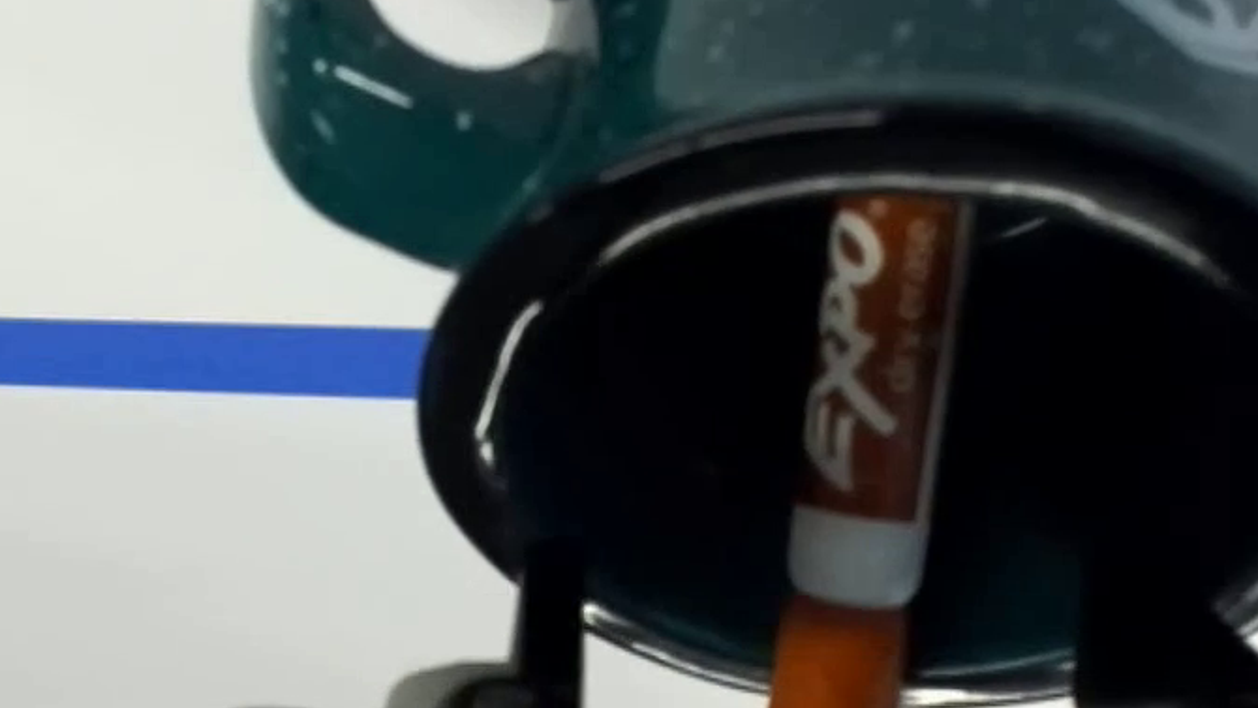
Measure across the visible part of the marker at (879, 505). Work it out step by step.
True size ~ 1.6 cm
Endpoints: (800, 495), (932, 513)
Size in the image = sqrt((932 - 800)**2 + (513 - 495)**2) = 133 px
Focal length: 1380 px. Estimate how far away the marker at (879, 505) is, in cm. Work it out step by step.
Distance from the camera = focal length * true size / size in the image = 1380 * 1.6 / 133 = 16.6 cm
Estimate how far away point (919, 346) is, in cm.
15.8
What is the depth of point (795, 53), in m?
0.118
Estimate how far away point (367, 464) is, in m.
0.329
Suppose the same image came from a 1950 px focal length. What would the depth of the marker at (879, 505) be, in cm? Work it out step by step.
Distance from the camera = focal length * true size / size in the image = 1950 * 1.6 / 133 = 23.5 cm
